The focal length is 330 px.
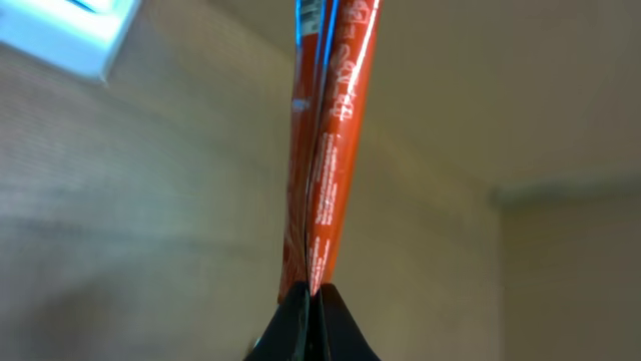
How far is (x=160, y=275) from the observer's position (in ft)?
0.94

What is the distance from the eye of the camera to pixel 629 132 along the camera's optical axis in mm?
461

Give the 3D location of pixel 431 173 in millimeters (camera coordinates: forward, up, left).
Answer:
(575, 9, -201)

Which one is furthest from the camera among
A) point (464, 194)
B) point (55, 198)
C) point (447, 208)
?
point (464, 194)

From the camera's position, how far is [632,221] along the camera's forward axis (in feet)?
1.91

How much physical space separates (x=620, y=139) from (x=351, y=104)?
59.2cm

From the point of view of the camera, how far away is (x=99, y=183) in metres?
0.27

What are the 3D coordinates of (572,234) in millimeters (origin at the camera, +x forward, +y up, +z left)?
(636, -109, -504)

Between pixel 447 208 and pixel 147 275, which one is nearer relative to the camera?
pixel 147 275

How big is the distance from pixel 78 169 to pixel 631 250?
83.4 centimetres

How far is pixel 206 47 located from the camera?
35.3 centimetres

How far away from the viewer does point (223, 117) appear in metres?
0.35

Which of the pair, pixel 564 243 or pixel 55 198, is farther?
pixel 564 243

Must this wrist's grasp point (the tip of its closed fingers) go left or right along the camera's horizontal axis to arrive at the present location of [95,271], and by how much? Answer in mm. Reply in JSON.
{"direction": "left", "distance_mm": 178}

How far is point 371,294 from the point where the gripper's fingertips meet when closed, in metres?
0.37

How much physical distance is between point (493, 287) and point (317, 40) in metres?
0.70

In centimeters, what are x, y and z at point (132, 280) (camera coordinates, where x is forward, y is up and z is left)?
(27.2, -8.5, 15.6)

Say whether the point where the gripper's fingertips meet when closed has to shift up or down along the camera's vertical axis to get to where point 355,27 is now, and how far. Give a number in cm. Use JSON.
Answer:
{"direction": "up", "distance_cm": 7.4}

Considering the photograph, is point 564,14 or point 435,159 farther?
point 435,159

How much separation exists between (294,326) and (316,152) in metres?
0.04

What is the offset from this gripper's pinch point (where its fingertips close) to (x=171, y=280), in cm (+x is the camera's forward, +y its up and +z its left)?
(19.6, -5.6, 13.1)

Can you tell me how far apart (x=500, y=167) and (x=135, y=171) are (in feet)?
2.00

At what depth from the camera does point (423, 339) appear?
0.48 m

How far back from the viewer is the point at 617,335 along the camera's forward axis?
22.57 inches

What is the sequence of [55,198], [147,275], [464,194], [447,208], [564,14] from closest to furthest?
[55,198]
[147,275]
[564,14]
[447,208]
[464,194]

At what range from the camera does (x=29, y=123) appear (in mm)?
250

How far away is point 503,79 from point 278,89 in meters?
0.29
